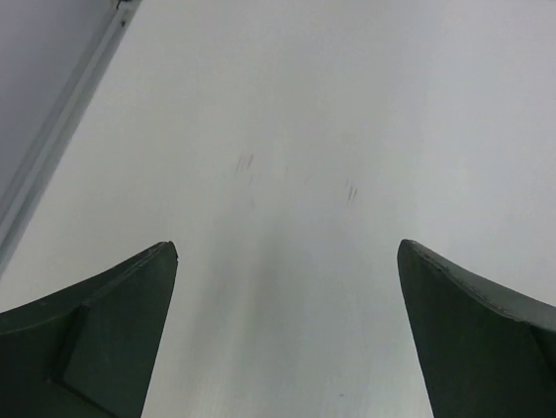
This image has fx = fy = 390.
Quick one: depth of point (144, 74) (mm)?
About 387mm
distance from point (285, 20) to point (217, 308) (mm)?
About 305mm
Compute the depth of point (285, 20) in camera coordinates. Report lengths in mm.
About 408mm
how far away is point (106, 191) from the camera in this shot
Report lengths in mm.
About 334mm
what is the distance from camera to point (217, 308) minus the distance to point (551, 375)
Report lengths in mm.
About 224mm
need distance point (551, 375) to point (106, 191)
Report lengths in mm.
About 335mm
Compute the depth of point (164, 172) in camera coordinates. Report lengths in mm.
About 338mm
